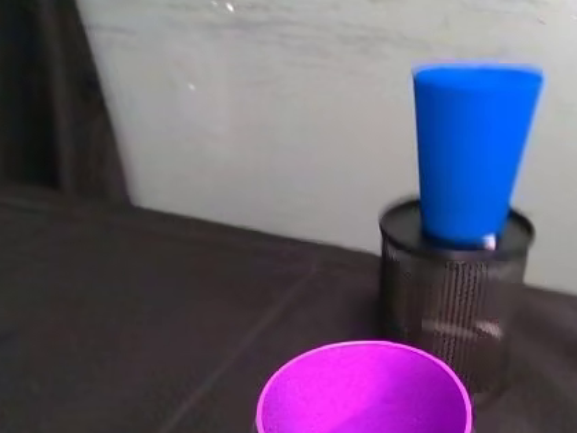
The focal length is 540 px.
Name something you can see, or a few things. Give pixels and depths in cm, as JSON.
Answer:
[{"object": "blue cup", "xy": [476, 151], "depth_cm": 25.2}]

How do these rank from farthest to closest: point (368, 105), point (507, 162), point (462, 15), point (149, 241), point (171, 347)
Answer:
point (368, 105), point (462, 15), point (149, 241), point (171, 347), point (507, 162)

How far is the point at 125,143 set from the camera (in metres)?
0.972

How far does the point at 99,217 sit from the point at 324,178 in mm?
332

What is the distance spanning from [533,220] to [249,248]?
37.0cm

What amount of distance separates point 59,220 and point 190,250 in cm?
16.4

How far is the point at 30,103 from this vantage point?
0.848 m

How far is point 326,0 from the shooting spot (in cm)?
69.1

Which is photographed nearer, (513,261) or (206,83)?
(513,261)

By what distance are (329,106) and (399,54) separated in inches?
4.71

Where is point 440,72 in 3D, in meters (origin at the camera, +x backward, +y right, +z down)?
(-0.286, 0.080, -0.075)

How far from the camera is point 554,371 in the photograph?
1.030 feet

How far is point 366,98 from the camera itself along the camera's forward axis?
70.8 cm

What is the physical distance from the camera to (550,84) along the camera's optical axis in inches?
23.12

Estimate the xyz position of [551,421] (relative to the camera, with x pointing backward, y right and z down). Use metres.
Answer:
(-0.277, 0.143, 0.111)

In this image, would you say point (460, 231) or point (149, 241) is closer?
point (460, 231)

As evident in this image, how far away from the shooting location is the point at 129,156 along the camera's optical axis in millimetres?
977

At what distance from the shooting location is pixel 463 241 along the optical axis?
27.6 cm
